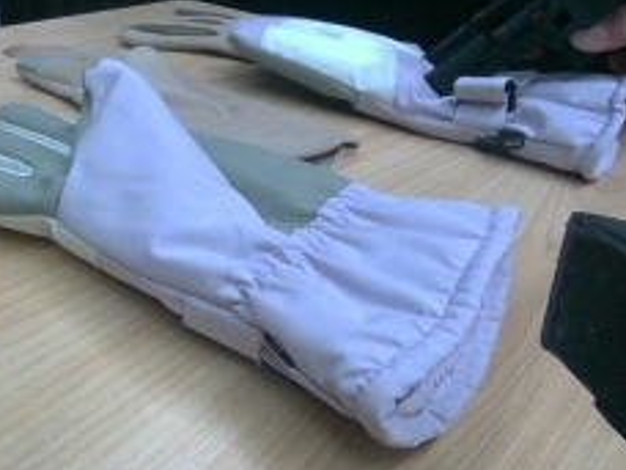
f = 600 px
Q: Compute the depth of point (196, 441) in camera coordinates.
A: 15.9 cm
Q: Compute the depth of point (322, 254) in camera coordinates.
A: 19.2 cm
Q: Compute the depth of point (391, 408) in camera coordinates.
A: 14.9 cm
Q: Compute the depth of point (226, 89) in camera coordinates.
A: 39.8 cm
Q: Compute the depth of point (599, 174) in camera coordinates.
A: 33.8 cm
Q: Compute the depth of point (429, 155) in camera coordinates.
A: 34.4 cm
